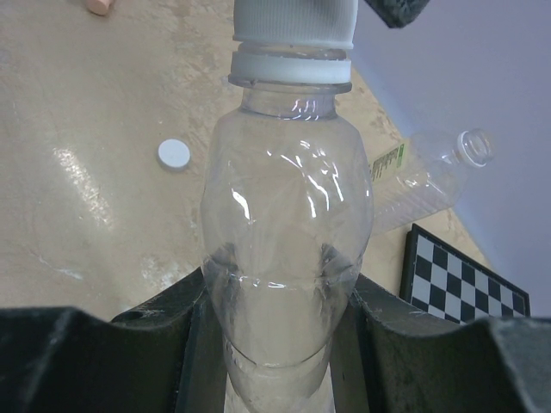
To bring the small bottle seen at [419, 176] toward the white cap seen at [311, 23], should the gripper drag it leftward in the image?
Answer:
yes
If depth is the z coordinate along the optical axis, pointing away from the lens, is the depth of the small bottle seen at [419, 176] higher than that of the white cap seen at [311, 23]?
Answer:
yes
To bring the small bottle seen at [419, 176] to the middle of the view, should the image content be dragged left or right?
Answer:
left
